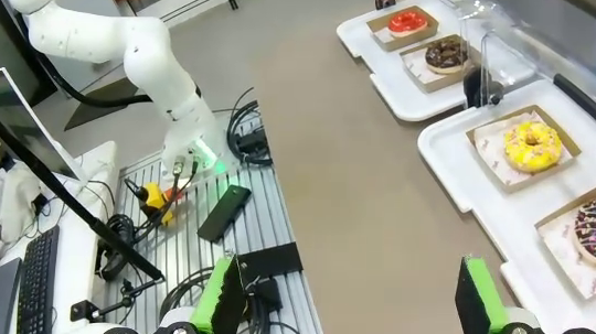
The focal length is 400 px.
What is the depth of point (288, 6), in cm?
344.5
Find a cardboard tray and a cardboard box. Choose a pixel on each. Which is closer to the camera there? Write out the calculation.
Cardboard tray: pixel (567, 141), depth ≈ 55.4 cm
Cardboard box: pixel (379, 25), depth ≈ 96.7 cm
Depths: 55.4 < 96.7
Answer: cardboard tray
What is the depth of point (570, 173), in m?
0.536
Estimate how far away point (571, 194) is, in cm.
51.3
